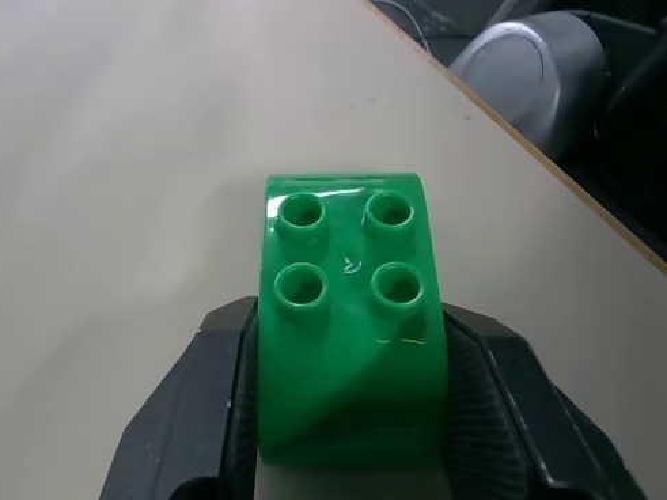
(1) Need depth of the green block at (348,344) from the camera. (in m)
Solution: 0.08 m
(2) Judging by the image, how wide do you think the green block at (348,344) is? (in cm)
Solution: 3 cm
